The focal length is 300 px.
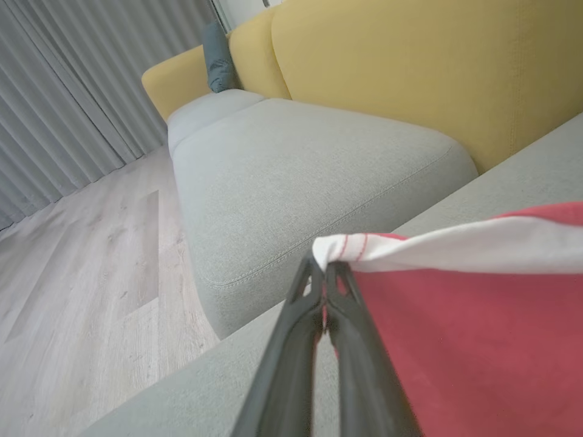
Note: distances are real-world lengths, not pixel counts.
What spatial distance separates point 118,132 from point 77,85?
50.4 centimetres

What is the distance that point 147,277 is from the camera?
125.6cm

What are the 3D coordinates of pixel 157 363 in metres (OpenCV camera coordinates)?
(-0.379, 0.414, 0.858)

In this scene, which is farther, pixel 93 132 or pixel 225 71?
pixel 93 132

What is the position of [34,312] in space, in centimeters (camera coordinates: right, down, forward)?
(-116.3, 42.9, 140.2)

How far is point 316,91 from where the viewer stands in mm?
1127

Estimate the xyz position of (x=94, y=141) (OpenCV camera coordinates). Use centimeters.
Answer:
(-194.1, -75.9, 312.6)

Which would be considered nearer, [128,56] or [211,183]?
[211,183]

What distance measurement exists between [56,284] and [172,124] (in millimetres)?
1064

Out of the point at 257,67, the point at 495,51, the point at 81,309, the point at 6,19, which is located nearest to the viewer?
the point at 495,51

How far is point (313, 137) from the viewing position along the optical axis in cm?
70.8

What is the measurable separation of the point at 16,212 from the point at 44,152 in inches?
26.53

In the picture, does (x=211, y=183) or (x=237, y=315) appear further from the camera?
(x=211, y=183)

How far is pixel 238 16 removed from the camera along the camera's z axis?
2.487 metres

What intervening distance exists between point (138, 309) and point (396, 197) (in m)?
1.015

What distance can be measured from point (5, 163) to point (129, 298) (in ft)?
9.154

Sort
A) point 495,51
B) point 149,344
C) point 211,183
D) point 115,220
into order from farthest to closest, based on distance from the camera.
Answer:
1. point 115,220
2. point 149,344
3. point 211,183
4. point 495,51

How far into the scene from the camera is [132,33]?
2.925 m

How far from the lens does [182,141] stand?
134.0 cm

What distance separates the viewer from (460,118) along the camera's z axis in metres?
0.567

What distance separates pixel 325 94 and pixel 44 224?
2732 millimetres

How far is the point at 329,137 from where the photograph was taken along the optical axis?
676mm

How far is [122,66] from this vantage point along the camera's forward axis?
2993mm
